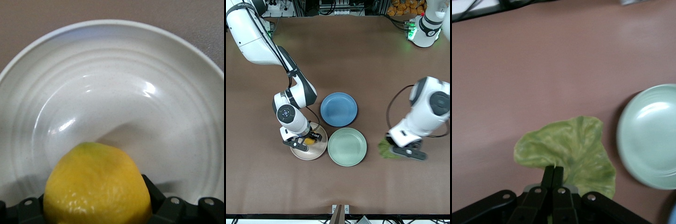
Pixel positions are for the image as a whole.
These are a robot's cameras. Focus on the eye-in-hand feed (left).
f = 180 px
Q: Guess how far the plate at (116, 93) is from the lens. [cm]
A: Roughly 13.8 cm from the viewpoint.
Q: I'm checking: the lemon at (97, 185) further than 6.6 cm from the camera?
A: yep
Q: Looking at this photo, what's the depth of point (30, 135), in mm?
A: Depth: 149 mm.
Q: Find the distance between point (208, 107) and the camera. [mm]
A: About 123 mm from the camera.
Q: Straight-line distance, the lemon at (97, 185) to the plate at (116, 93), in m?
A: Looks like 0.068 m.
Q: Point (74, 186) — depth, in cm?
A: Close to 9.7 cm.
